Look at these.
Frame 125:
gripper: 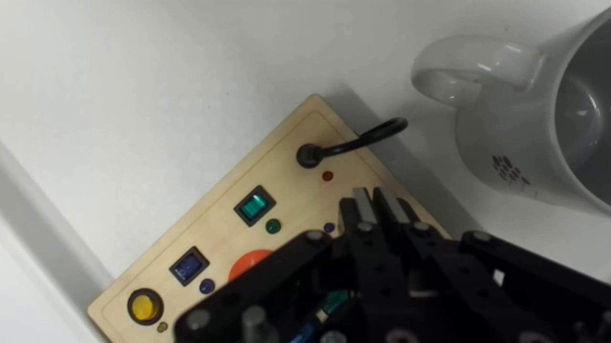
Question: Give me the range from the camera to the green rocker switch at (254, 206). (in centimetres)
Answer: 19.8 centimetres

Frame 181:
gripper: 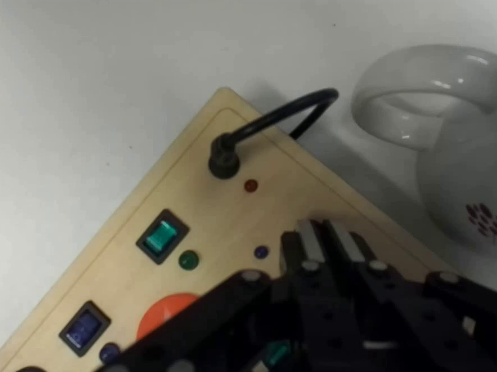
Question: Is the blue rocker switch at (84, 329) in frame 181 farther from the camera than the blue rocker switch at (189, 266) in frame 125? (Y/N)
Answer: N

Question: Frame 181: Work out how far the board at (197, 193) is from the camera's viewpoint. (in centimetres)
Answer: 17.4 centimetres

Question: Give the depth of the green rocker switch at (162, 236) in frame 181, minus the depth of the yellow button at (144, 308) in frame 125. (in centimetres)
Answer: -3.6 centimetres

